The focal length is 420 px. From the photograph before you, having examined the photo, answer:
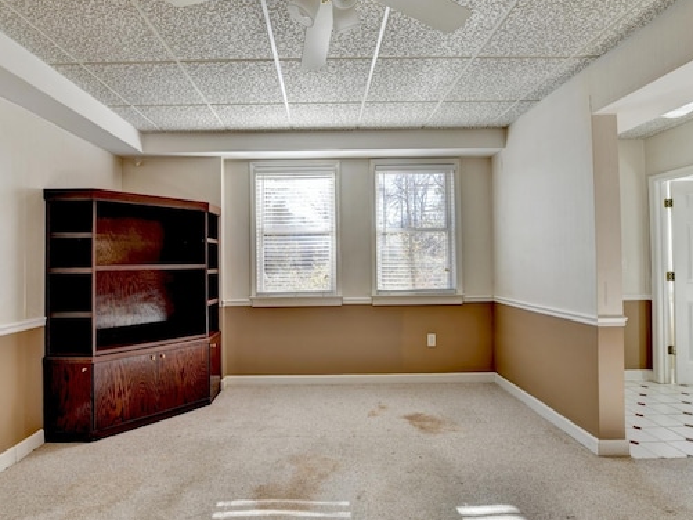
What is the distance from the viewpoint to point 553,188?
130 inches

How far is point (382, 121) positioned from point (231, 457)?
9.79ft

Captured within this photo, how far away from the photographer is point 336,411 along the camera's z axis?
358 cm

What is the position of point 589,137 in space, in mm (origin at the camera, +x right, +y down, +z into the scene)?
(1586, -802, 2863)

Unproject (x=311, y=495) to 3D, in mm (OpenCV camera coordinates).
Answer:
(-192, 1274, 2276)

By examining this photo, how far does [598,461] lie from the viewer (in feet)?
9.02

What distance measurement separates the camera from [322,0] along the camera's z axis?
5.59ft

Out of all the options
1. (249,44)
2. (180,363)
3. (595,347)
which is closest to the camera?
(249,44)

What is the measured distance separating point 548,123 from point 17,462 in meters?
4.43

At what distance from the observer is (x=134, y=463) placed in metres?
2.59

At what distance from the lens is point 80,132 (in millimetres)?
3245

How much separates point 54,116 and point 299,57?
183 centimetres

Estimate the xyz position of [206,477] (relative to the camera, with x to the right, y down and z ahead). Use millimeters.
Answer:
(-825, 1281, 2438)

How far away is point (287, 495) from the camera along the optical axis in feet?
7.45

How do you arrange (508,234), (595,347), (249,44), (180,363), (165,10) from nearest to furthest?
(165,10) → (249,44) → (595,347) → (180,363) → (508,234)

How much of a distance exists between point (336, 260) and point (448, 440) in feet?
6.59

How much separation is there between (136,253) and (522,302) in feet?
11.5

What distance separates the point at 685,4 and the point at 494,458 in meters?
2.66

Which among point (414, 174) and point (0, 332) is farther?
point (414, 174)

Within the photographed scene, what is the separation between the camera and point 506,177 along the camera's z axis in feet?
13.6

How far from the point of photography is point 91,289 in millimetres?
2970

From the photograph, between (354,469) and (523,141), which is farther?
(523,141)
